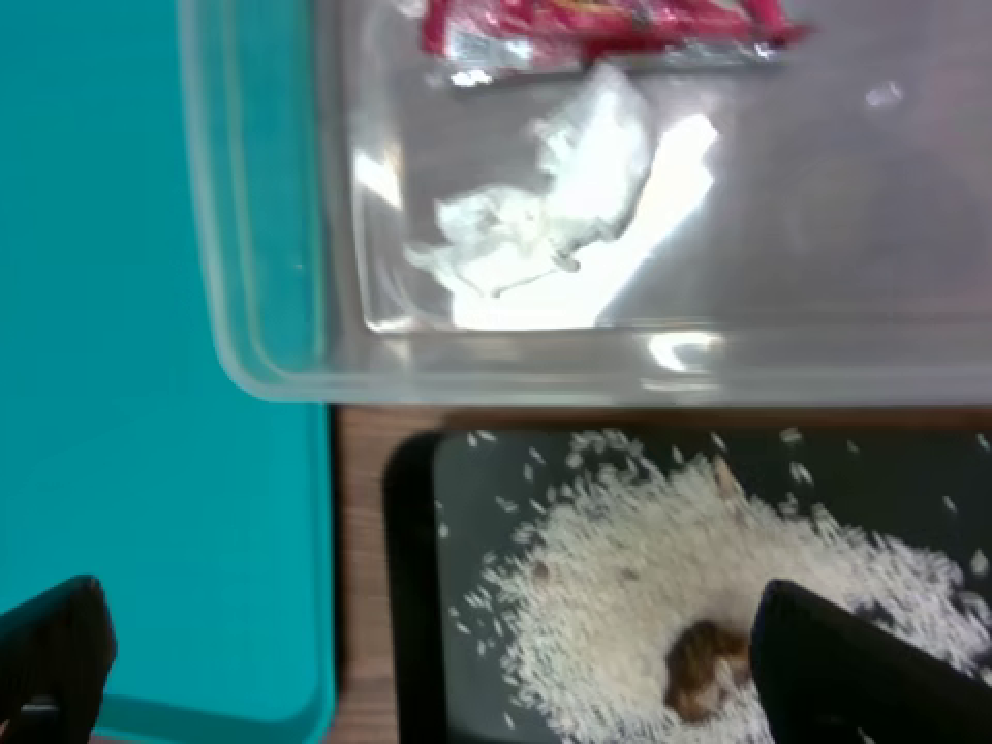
how far is the black tray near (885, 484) in front of gripper along the direction its pointing

Around 0.143 metres to go.

Is the black tray on the gripper's right or left side?

Right, no doubt.

